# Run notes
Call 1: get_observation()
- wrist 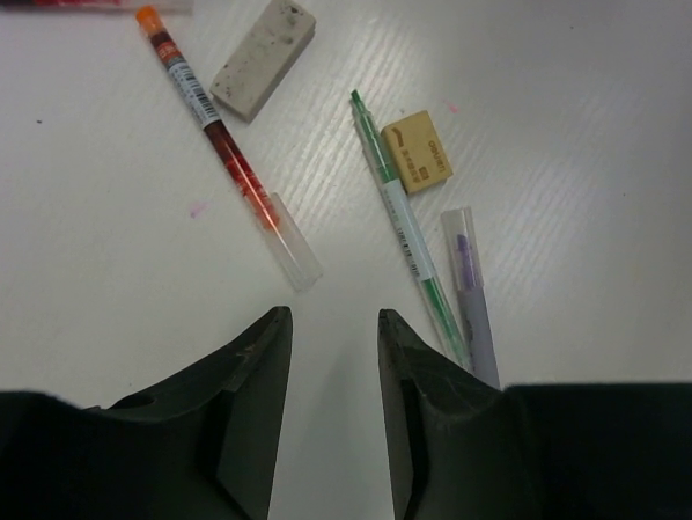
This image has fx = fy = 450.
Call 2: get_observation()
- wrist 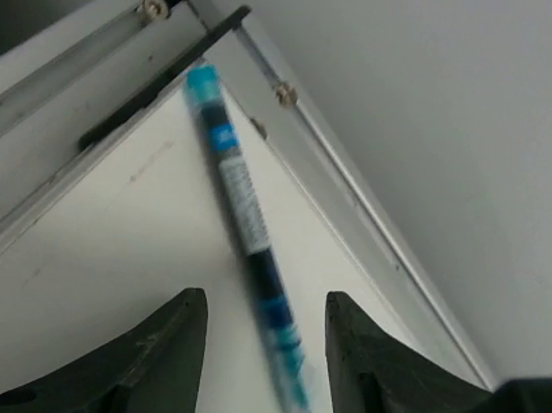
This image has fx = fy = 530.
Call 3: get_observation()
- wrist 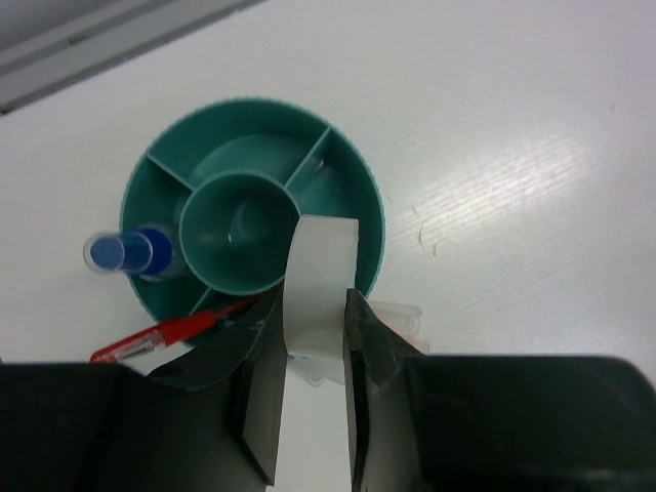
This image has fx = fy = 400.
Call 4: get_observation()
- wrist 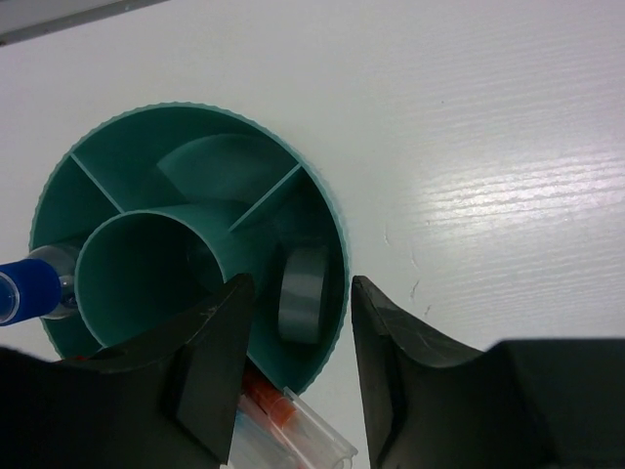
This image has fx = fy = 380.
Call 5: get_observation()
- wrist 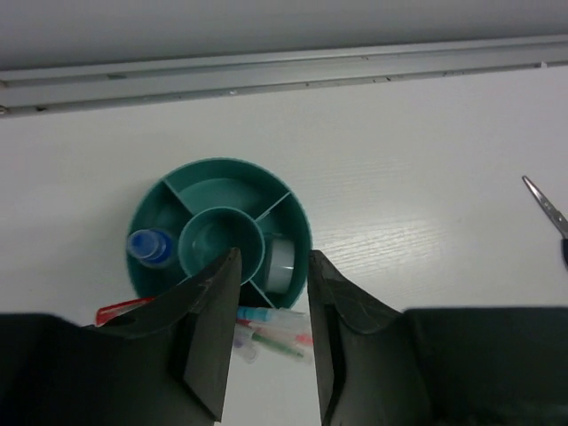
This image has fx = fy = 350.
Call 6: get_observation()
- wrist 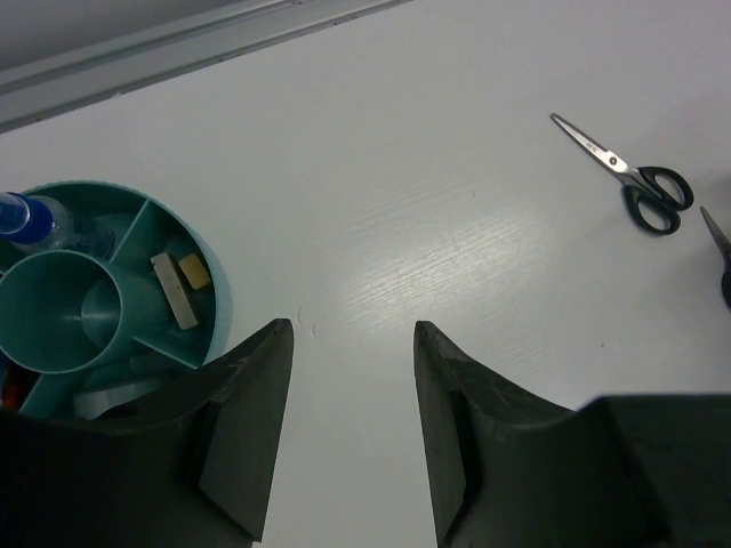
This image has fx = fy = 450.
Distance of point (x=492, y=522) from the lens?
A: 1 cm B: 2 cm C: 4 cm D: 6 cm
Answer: D: 6 cm
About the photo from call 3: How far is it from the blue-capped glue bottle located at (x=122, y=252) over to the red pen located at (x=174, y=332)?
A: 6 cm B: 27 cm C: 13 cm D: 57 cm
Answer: A: 6 cm
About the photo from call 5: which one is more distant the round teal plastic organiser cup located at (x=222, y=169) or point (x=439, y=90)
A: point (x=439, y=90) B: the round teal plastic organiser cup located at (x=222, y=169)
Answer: A: point (x=439, y=90)
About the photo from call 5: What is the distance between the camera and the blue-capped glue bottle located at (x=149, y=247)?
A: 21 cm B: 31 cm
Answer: A: 21 cm
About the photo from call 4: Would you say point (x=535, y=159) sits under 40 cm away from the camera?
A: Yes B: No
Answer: A: Yes
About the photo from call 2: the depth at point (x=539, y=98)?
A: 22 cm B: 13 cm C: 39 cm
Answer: A: 22 cm
